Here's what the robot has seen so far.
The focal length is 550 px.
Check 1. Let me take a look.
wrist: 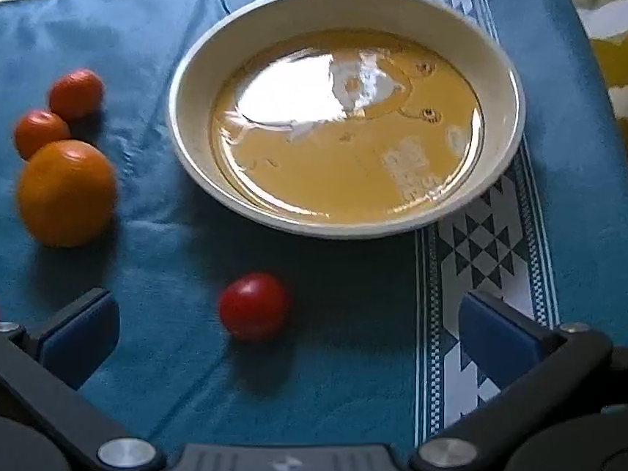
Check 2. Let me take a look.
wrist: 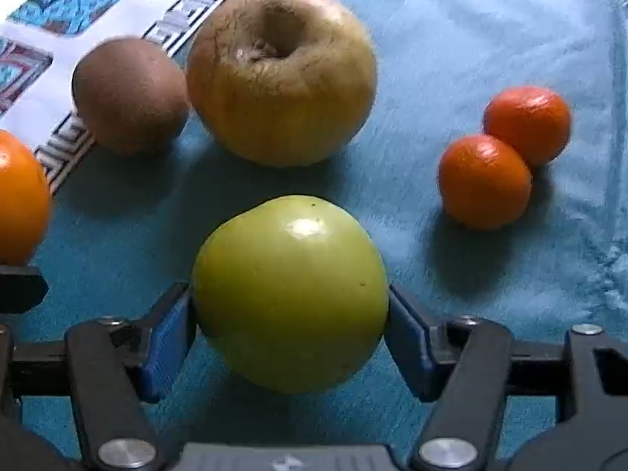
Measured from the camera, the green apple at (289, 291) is 11.6 cm away.
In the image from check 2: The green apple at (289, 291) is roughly 4.6 cm across.
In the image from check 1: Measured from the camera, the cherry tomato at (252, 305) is 23.5 cm away.
